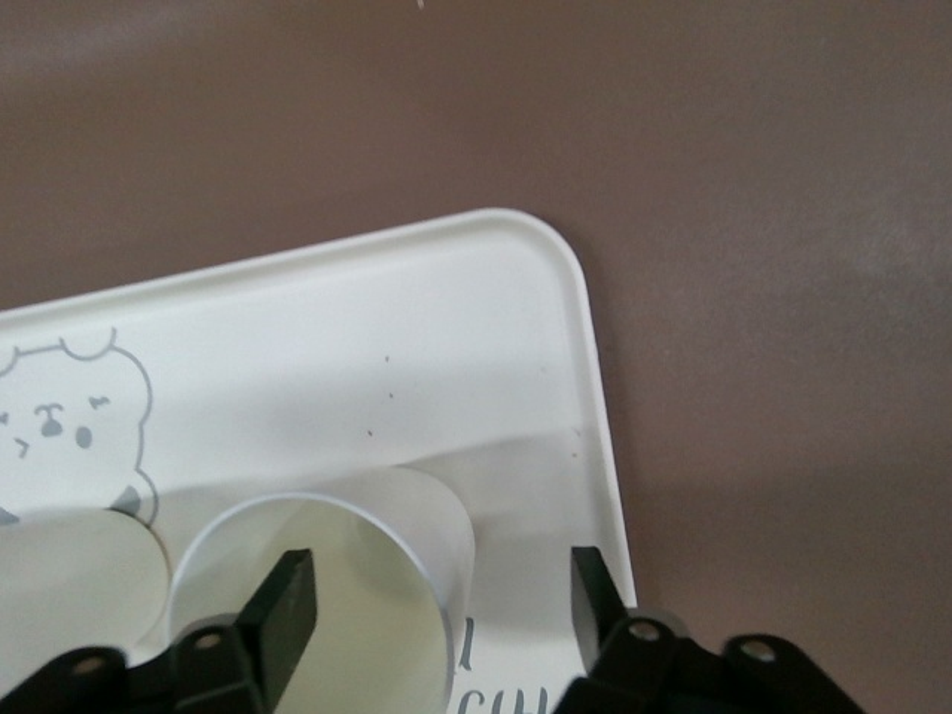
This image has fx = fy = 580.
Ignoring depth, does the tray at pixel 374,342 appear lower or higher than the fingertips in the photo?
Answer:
Higher.
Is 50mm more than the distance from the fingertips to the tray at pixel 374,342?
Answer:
No.
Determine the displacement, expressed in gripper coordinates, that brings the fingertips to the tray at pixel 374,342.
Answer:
Left by 30mm, up by 59mm, forward by 70mm.
